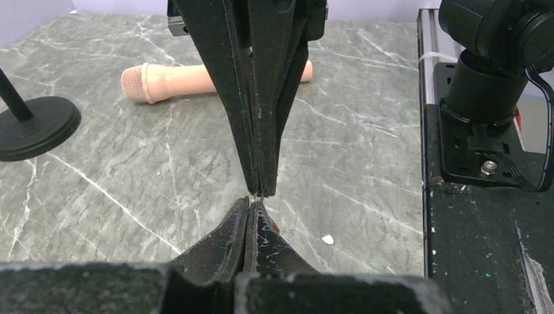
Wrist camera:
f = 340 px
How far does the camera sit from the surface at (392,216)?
11.4 inches
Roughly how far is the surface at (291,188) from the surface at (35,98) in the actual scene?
14.4 inches
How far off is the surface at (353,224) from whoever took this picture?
11.2 inches
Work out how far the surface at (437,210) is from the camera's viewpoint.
11.4 inches
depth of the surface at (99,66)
20.7 inches
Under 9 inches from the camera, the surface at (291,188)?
no
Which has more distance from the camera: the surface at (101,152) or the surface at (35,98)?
the surface at (35,98)
